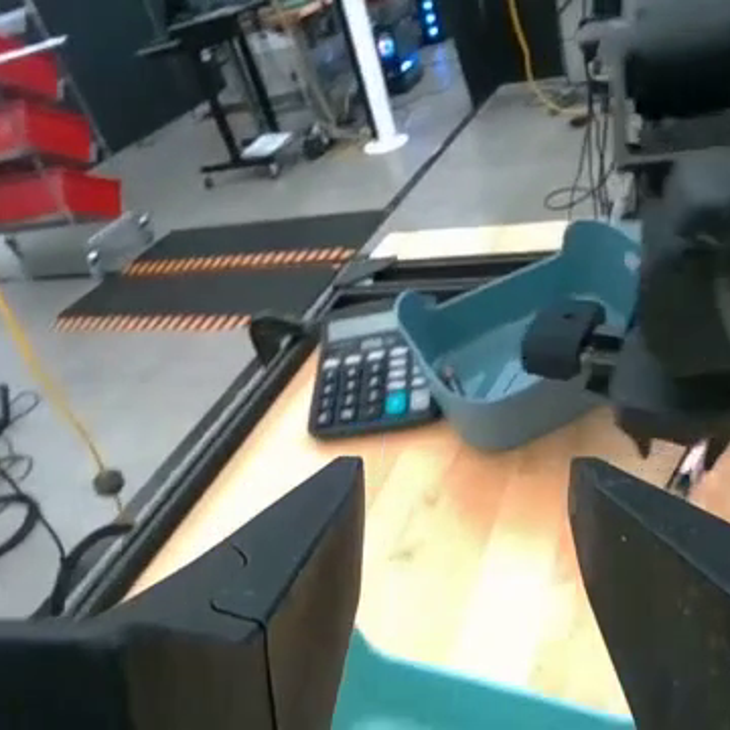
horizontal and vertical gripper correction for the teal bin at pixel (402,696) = 19 millimetres left and 211 millimetres down
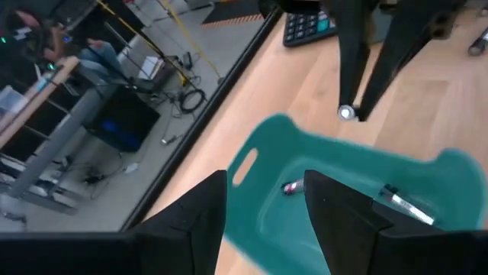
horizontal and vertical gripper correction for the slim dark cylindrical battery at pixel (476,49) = 257 millimetres right and 57 millimetres up
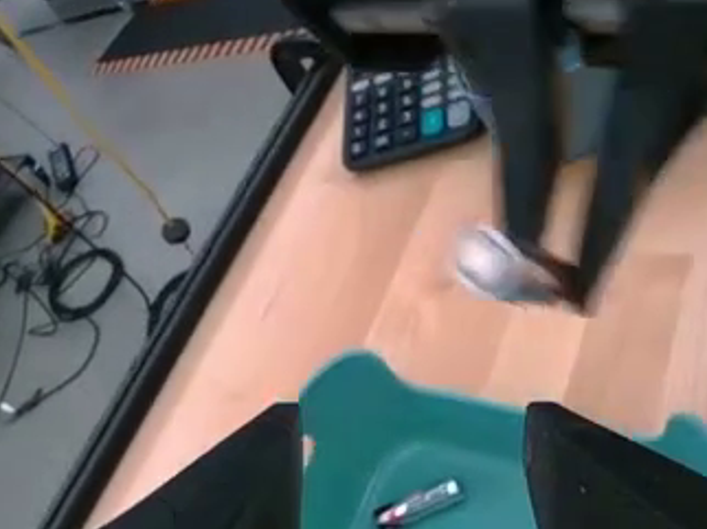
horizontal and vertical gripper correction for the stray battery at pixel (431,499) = 29 millimetres right and 166 millimetres down
